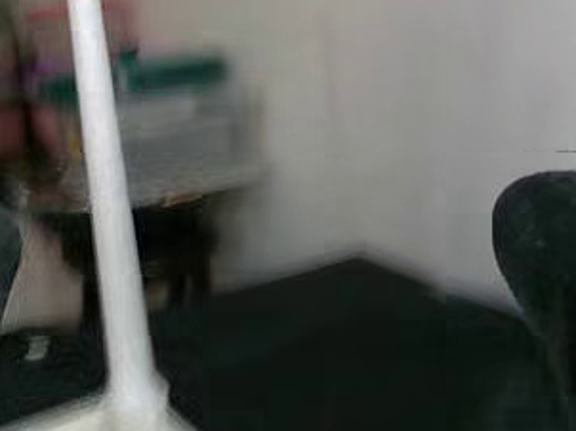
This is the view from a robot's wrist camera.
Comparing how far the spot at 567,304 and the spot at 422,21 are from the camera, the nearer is the spot at 567,304.
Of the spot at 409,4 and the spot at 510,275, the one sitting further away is the spot at 409,4.
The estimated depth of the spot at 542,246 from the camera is 9.3cm.
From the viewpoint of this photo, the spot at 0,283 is 8.8cm away.
